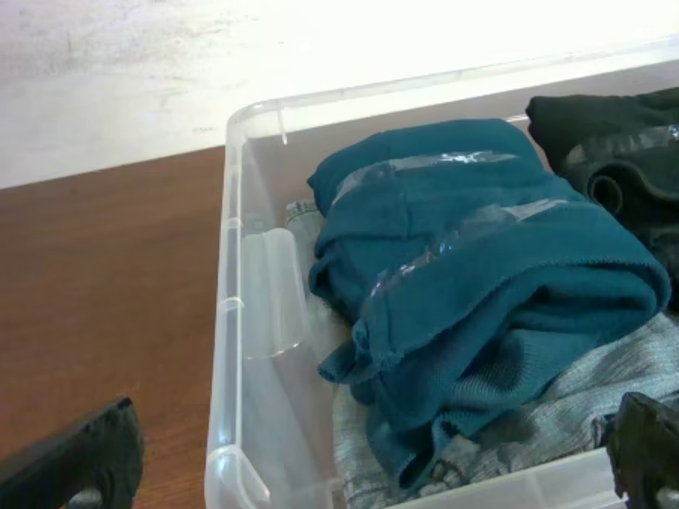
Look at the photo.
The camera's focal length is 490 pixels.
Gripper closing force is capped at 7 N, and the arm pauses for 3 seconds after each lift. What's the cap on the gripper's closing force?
7 N
Tell me by how much the surface at (165, 331) is farther from the camera than the teal clothes located at (485, 278). Measure in inches.
About 7.5 inches
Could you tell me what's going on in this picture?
A clear plastic bin on a brown surface holds folded or rolled clothes, some of them bound with clear tape, with dark gripper fingers at the lower corners.
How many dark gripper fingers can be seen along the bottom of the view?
Two
Quick one: depth of the surface at (394, 445), in inches?
About 7.4 inches
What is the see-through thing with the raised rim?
It is a clear plastic storage bin.
